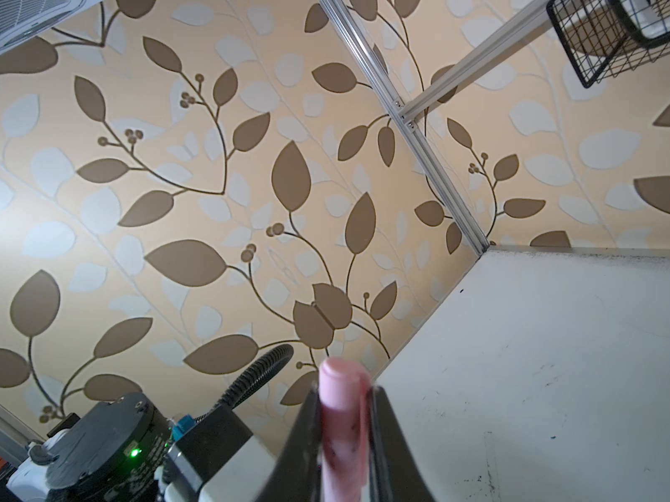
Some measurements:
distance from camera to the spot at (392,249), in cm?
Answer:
around 76.8 cm
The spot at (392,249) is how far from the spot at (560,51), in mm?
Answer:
around 490 mm
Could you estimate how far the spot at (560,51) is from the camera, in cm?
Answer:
around 40.2 cm
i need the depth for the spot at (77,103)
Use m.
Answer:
around 0.555 m
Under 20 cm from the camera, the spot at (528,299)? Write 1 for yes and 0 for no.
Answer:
0
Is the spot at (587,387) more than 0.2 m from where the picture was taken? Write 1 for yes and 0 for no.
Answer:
1
